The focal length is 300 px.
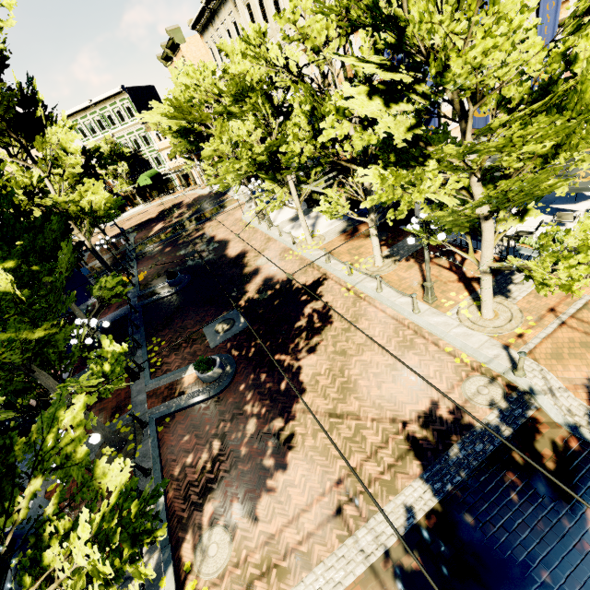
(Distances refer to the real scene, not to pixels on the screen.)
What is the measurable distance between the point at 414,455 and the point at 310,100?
1023 centimetres

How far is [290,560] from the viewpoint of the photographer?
21.9 feet

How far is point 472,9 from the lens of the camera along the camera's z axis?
473 cm

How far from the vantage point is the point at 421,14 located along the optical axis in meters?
3.79

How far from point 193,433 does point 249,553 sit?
422cm

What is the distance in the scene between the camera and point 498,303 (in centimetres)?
1015

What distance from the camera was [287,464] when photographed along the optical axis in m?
8.36

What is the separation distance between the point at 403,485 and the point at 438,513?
33.3 inches

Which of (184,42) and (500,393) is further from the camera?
(184,42)

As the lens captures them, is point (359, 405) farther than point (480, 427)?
Yes

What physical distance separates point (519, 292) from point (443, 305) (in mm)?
2429

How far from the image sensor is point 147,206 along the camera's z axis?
45562 mm

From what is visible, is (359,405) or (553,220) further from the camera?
(553,220)

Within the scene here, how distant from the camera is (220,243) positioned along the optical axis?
77.0 feet

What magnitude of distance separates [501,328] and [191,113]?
21.4 meters

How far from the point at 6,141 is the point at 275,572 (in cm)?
2498

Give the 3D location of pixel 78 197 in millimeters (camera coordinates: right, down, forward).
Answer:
(-13443, -6048, 18344)

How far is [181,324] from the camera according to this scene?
1594cm

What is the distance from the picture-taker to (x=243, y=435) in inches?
374

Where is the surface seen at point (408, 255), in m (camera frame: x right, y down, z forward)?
(5.41, -1.86, 14.02)

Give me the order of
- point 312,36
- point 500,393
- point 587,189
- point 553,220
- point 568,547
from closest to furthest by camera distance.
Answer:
point 568,547 → point 500,393 → point 312,36 → point 587,189 → point 553,220

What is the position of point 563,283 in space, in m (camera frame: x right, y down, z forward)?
(5.48, -0.24, 6.02)

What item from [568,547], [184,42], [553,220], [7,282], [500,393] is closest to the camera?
[568,547]
